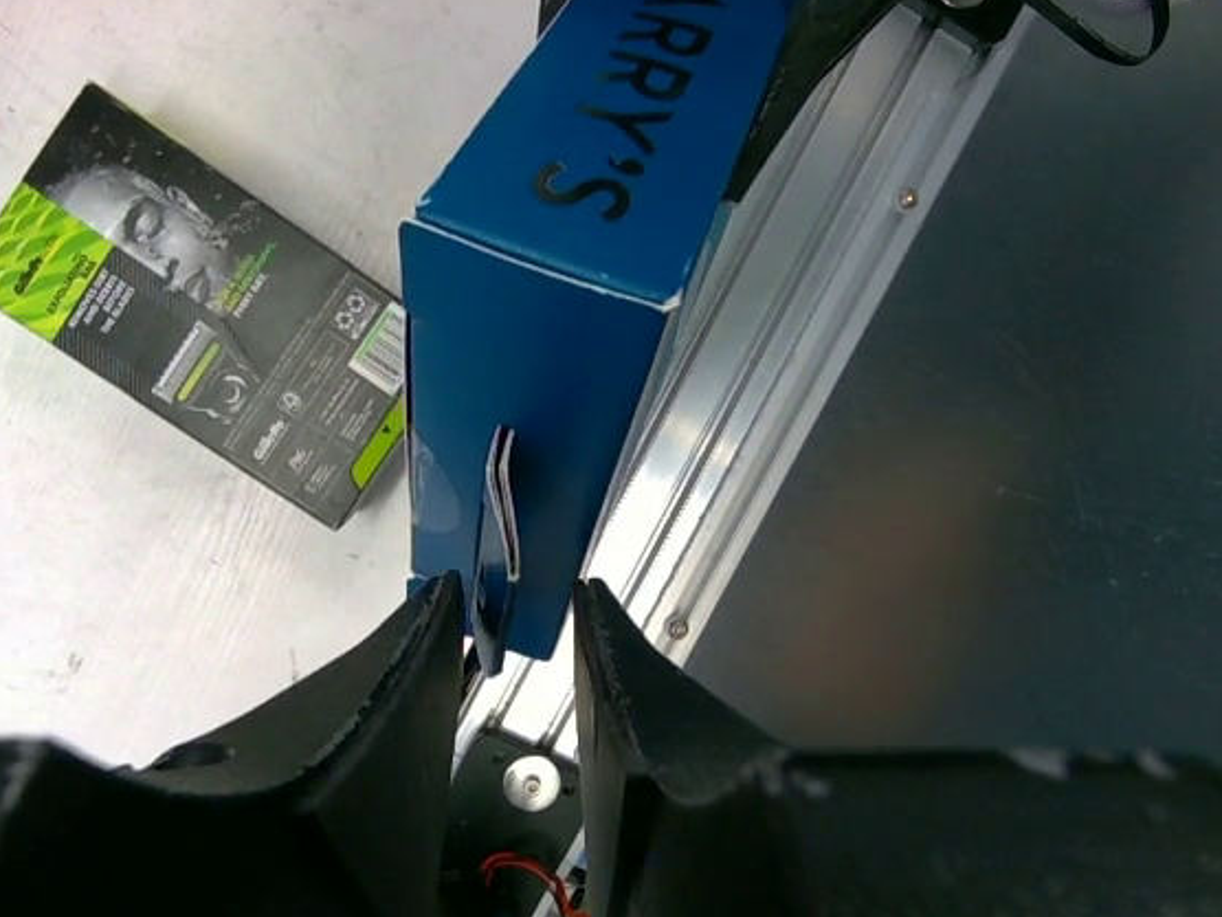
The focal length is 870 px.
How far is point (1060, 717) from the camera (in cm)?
46.5
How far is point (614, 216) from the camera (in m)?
0.105
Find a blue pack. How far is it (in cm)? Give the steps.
Pixel: (552, 249)
Edge pixels: (414, 219), (670, 318)
Apparent size = √((670 − 414)² + (318 − 219)²) = 274 px
Actual size ≈ 3.2 cm
Distance = focal length × actual size / apparent size = 870 × 3.2 / 274 = 10.2 cm
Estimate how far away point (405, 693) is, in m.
0.093
